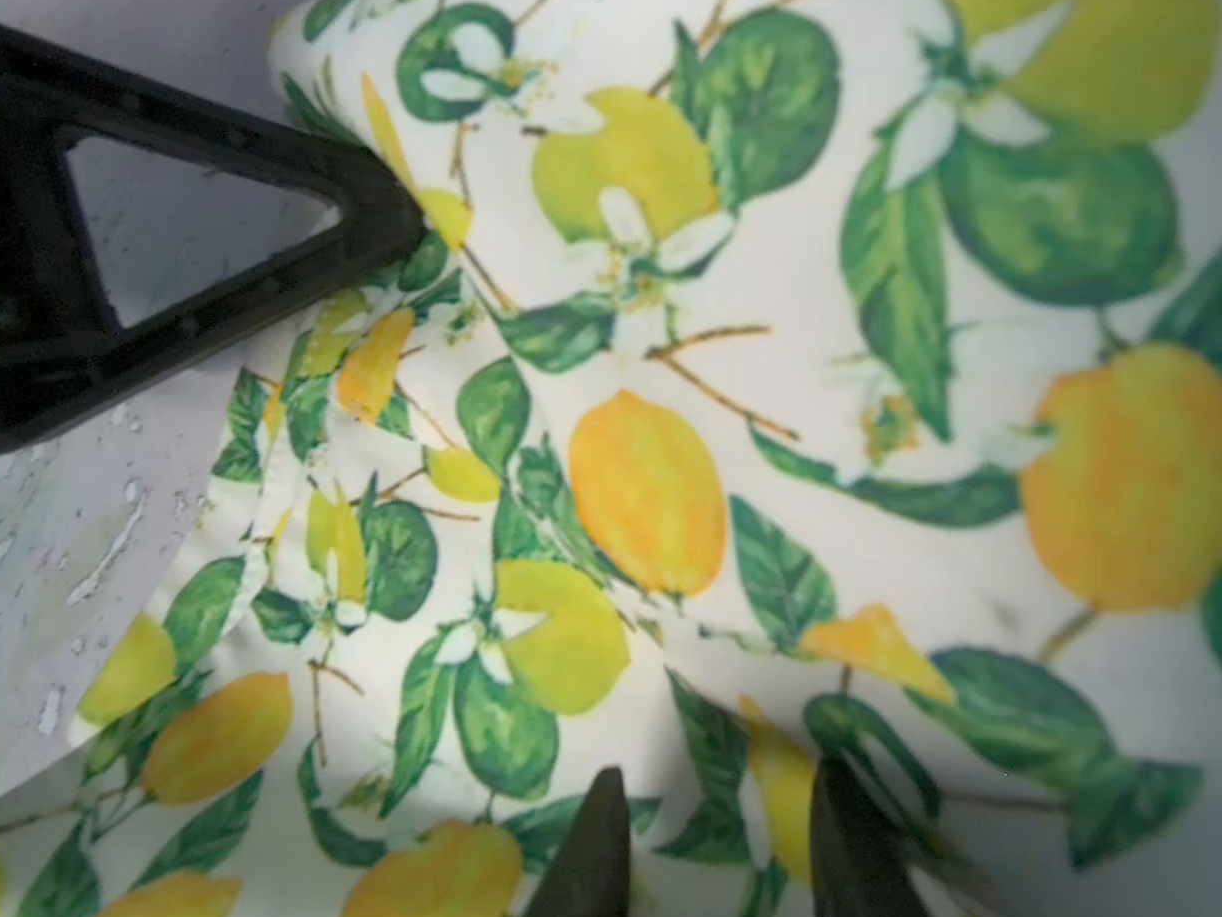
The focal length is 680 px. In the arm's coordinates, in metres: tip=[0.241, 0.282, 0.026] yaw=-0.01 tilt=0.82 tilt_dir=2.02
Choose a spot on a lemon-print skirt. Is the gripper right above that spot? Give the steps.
Lemon-print skirt: at (778, 455)
Where the gripper would land: (721, 790)
Offset right in the image ≈ 0.021 m
Offset up in the image ≈ 0.039 m
Image right, in the arm's axes = (cos(yaw), sin(yaw)) = (cos(-0.01), sin(-0.01)) = (1.000, -0.010)
Image up, in the arm's axes = (-sin(yaw), cos(yaw)) = (0.010, 1.000)
Move = offset right × image right + offset up × image up = 0.021 × (1.000, -0.010) + 0.039 × (0.010, 1.000) = (0.021, 0.039) m
New position = tip + move = (0.241, 0.282) + (0.021, 0.039) = (0.262, 0.321) m
Distance to move = √(0.021² + 0.039²) = 0.044 m
Lined up (within 0.02 m)? 0.044 ≥ 0.02, so no
